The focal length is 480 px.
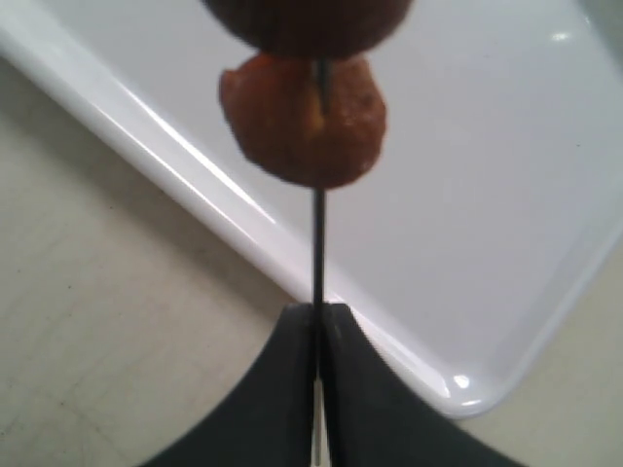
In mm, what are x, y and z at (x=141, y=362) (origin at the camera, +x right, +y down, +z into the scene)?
(-57, 51, 163)

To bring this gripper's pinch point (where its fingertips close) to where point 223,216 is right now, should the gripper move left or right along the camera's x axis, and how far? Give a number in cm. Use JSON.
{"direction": "left", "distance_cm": 3.0}

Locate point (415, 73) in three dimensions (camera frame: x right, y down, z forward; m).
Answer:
(0.040, -0.053, 0.184)

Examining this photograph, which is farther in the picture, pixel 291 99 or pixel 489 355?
pixel 489 355

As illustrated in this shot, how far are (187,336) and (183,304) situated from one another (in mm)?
12

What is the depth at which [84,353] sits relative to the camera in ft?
0.51

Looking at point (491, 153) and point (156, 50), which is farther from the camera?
point (491, 153)

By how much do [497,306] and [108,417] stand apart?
0.16 m

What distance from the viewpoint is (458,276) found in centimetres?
20.1

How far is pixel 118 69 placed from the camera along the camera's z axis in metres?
0.15

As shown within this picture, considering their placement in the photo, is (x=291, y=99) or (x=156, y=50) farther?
(x=156, y=50)

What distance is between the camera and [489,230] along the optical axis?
20.4 cm

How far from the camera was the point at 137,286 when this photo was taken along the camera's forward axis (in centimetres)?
16.0

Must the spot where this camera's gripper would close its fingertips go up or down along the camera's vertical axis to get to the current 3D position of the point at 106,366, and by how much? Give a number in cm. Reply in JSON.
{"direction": "down", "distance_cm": 1.9}

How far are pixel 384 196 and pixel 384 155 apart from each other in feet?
0.05

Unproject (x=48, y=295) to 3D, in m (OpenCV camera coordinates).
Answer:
(-0.081, 0.026, 0.151)

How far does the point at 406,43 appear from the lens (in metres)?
0.18

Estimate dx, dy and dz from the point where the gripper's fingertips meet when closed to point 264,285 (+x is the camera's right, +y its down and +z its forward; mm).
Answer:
(-18, -5, 55)

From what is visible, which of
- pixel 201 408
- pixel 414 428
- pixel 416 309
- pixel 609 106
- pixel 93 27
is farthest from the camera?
pixel 609 106

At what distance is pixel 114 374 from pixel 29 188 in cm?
6.5

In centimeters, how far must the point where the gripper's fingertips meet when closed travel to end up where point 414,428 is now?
5.5

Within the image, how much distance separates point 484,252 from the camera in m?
0.20

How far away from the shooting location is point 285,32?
7.2 centimetres

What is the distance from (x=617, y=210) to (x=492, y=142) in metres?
0.08

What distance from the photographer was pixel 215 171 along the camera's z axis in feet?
0.53

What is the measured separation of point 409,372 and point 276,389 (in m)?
0.12

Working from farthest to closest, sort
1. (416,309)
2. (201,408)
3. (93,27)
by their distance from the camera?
(416,309) > (201,408) > (93,27)
